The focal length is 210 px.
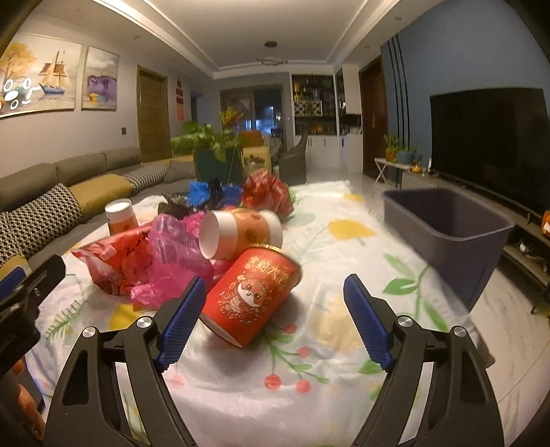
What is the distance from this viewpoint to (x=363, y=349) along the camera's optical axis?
146 mm

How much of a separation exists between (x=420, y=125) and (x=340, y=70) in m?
2.710

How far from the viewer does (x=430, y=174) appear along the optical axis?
179.2 centimetres

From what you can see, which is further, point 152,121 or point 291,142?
point 291,142

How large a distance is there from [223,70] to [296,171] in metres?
3.820

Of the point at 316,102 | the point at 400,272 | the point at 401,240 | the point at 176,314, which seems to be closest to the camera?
the point at 176,314

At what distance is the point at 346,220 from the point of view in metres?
0.348

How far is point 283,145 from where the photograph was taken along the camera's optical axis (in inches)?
188.64

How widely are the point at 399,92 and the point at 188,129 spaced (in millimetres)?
3050

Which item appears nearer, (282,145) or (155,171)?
(155,171)

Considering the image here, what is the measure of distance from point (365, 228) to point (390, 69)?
135.31 inches

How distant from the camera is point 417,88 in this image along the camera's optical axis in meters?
1.816

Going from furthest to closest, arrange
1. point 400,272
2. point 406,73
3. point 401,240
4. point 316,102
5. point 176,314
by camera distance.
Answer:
point 316,102 → point 406,73 → point 401,240 → point 400,272 → point 176,314

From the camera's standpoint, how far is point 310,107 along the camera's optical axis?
4.418m

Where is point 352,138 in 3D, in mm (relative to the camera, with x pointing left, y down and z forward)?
(-1657, -1808, 4107)

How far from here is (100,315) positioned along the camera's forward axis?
0.183 m

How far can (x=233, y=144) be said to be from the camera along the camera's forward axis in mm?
670

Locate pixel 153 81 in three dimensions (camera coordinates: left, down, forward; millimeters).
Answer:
(1931, -2272, 2441)

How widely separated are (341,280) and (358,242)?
0.286 ft

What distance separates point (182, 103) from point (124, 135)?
6.443ft

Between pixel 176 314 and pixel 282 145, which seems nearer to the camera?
pixel 176 314

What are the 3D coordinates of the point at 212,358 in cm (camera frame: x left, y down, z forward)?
(5.5, 11.9, 15.6)

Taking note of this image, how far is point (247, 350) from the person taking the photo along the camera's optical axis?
162 mm
